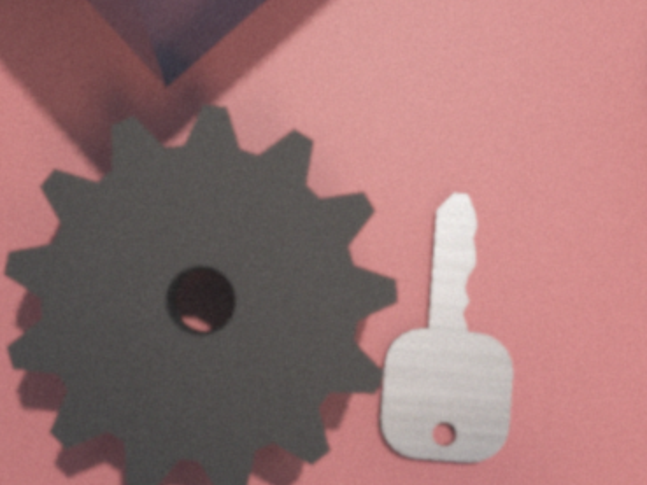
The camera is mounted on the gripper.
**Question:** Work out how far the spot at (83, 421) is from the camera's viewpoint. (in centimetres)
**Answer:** Estimated at 13 cm.

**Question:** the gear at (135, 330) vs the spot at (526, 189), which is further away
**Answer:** The spot at (526, 189).

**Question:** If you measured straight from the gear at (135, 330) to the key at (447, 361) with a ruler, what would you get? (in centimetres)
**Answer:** Looks like 5 cm.

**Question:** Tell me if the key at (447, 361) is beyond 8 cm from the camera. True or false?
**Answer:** True.

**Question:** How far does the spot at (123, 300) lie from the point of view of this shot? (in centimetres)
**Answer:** Somewhere near 13 cm.

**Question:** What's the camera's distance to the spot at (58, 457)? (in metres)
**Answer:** Somewhere near 0.15 m.

